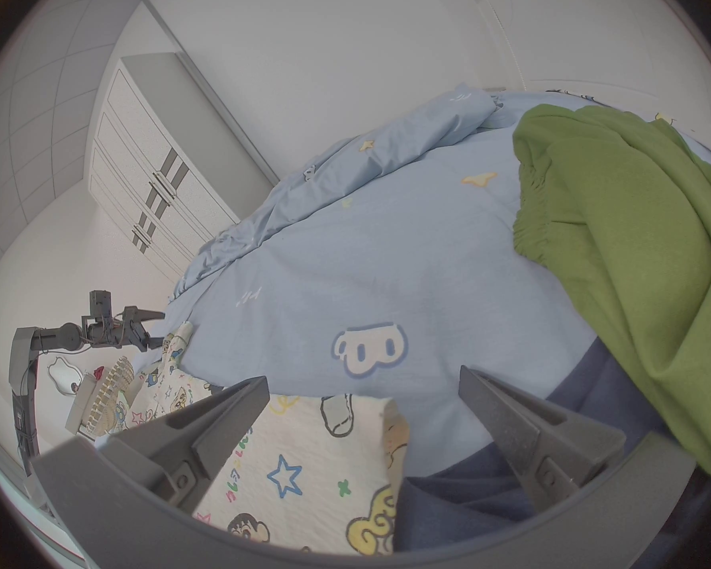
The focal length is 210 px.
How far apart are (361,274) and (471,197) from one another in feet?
0.413

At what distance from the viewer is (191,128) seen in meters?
0.863

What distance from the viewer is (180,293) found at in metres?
0.870

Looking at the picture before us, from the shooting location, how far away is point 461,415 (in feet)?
0.243

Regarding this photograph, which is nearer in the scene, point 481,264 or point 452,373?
point 452,373

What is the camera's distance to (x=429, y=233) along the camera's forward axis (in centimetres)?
16.6

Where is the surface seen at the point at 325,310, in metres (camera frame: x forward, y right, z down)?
(0.172, -0.025, 0.022)

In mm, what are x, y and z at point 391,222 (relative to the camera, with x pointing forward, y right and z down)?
(212, 39, -65)

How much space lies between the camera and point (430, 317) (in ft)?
0.382

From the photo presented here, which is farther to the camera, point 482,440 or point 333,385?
point 333,385

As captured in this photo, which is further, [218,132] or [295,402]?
[218,132]

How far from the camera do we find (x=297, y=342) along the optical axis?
0.164 m

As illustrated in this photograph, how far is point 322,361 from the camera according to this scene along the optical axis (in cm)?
13.7

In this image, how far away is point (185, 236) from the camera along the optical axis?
1296 mm

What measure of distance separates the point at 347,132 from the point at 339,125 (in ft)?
0.237

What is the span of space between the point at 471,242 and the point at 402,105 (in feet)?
4.393

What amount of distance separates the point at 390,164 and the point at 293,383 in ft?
1.225

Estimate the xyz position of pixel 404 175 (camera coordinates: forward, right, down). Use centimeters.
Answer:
(30.1, 7.8, -17.3)

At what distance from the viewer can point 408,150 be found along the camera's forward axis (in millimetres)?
325

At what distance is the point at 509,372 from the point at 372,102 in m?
1.446

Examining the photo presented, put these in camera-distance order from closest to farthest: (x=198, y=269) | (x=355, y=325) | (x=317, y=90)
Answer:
(x=355, y=325) → (x=198, y=269) → (x=317, y=90)

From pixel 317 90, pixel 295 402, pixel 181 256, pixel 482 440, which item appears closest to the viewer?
pixel 482 440

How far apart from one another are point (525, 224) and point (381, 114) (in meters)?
1.360
